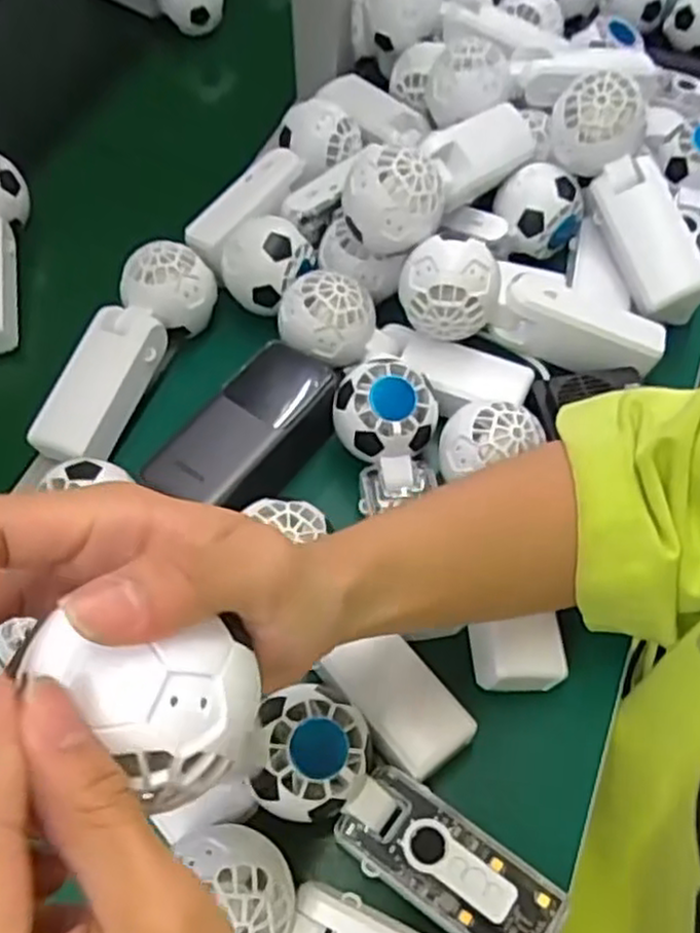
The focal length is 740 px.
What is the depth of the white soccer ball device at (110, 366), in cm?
48.5
